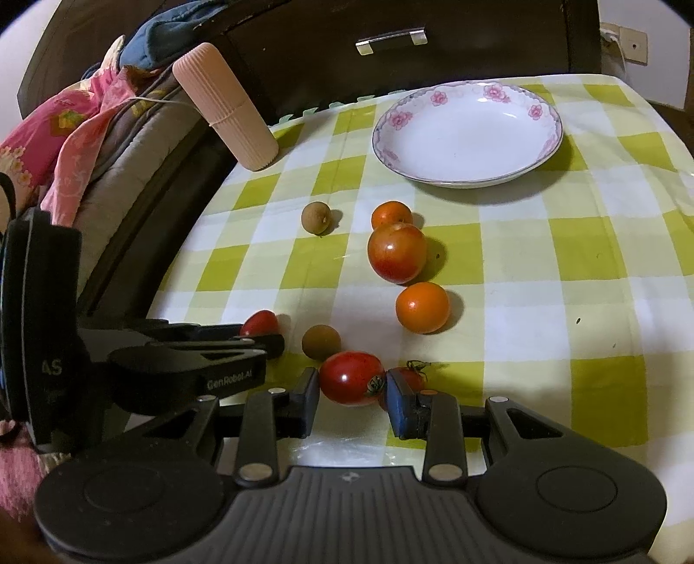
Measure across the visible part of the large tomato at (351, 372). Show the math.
Physical size ≈ 2.4 cm
Endpoints: (351, 351), (351, 405)
Size in the image = 405 − 351 = 54 px
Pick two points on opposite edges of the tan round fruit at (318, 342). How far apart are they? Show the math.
Physical size ≈ 2.7 cm
Endpoints: (303, 352), (337, 332)
Size in the image = √((337 − 303)² + (352 − 332)²) = 39 px
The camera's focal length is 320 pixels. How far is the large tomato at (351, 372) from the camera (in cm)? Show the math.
Depth = focal length × physical size / size in the image = 320 × 2.4 / 54 = 14.2 cm
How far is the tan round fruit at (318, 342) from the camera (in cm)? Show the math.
Depth = focal length × physical size / size in the image = 320 × 2.7 / 39 = 22.2 cm
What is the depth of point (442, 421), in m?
0.079
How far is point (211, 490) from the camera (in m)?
0.048
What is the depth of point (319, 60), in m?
0.358
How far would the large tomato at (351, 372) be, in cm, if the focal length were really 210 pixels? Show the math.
Depth = focal length × physical size / size in the image = 210 × 2.4 / 54 = 9.3 cm
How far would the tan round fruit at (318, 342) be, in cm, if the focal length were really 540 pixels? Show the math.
Depth = focal length × physical size / size in the image = 540 × 2.7 / 39 = 37.4 cm
